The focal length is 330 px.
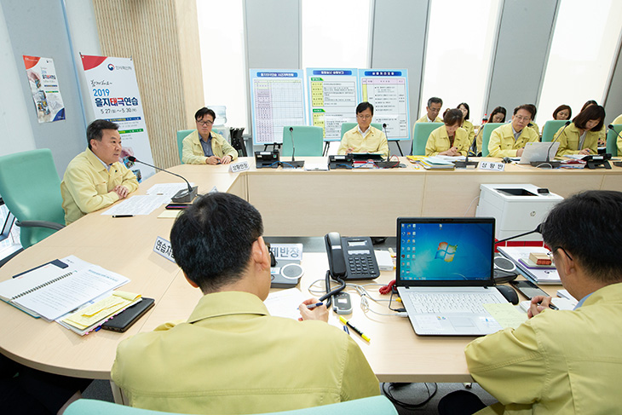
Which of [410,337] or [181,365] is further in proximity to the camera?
[410,337]

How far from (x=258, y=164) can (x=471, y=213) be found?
200cm

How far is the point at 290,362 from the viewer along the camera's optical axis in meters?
0.54

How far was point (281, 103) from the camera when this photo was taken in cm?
496

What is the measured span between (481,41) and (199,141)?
188 inches

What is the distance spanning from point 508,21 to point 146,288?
20.6ft

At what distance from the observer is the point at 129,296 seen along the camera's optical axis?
1114mm

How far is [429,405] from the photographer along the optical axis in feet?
5.13

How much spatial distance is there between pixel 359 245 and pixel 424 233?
297 millimetres

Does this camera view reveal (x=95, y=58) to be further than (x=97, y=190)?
Yes

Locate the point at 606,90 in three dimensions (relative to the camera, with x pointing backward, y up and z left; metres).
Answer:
(-5.62, 1.99, -5.03)

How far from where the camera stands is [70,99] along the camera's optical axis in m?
3.80

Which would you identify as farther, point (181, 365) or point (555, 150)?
point (555, 150)

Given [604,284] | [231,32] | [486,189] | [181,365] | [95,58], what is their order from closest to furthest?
[181,365] < [604,284] < [486,189] < [95,58] < [231,32]

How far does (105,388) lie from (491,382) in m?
1.72

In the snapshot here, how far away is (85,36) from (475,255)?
4.83m

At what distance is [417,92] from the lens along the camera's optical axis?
5.44 meters

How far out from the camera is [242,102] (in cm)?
552

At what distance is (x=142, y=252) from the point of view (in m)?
1.48

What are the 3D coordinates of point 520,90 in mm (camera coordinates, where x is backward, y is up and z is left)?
(-5469, 1938, -3473)

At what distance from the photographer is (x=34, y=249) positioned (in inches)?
58.8

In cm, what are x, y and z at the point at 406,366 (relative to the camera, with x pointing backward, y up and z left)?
(-91, -44, -26)

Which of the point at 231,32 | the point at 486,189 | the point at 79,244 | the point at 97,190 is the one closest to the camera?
the point at 79,244
